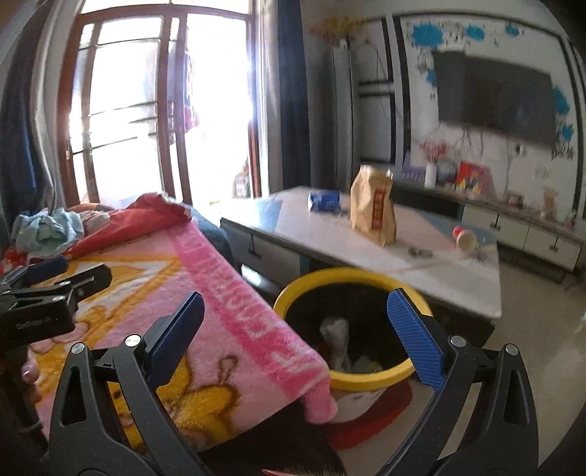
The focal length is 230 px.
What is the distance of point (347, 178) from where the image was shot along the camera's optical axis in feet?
7.401

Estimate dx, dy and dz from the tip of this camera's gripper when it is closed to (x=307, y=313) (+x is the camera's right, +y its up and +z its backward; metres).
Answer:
(0.029, -0.126, -0.310)

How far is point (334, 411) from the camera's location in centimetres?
25.1

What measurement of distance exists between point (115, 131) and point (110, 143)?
10.0cm

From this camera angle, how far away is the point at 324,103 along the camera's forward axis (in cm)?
205.7

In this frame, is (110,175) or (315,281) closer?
(315,281)

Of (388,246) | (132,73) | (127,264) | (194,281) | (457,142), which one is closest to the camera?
(194,281)

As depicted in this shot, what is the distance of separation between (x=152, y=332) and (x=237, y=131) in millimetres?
2926

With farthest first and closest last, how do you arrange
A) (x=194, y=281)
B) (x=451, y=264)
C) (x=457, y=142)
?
(x=457, y=142) → (x=451, y=264) → (x=194, y=281)

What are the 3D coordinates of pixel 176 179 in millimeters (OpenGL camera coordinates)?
(-966, 445, -1665)

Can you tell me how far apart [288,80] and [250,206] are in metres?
1.340

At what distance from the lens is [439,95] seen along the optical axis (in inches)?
57.68

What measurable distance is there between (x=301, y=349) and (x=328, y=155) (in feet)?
7.401

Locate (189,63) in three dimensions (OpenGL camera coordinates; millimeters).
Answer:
(-1090, 1789, -1686)

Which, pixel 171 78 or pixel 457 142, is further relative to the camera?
pixel 457 142

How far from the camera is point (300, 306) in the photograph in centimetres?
42.2

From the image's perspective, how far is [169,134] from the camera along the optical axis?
1.454 meters

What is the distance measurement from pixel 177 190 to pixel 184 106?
28.35 inches

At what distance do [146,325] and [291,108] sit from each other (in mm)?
2056

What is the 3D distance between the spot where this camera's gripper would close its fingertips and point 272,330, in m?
0.153

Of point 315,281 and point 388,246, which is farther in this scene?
point 388,246

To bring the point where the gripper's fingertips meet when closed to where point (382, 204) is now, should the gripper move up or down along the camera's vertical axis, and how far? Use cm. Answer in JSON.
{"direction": "up", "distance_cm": 13.2}

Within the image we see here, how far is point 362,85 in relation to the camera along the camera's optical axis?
2.028 m

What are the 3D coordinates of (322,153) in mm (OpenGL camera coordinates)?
(301, 831, -2248)

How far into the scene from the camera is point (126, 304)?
11.03 inches

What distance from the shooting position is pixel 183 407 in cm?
14.9

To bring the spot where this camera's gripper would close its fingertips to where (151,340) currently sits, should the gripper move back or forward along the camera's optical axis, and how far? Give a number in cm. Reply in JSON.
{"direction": "back", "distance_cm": 6.7}
